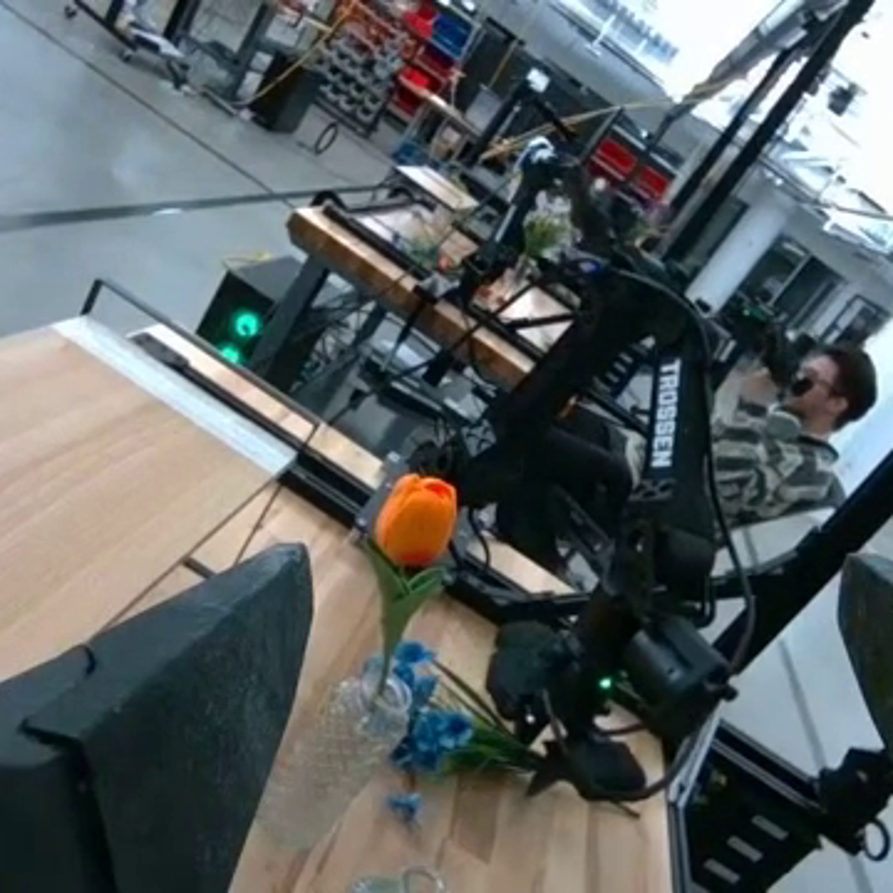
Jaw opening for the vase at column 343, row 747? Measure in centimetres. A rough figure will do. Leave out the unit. 5
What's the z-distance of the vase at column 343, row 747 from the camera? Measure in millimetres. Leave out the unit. 506
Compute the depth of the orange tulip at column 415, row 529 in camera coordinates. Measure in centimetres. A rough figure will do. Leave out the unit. 38
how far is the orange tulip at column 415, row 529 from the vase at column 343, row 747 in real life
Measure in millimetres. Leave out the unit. 205
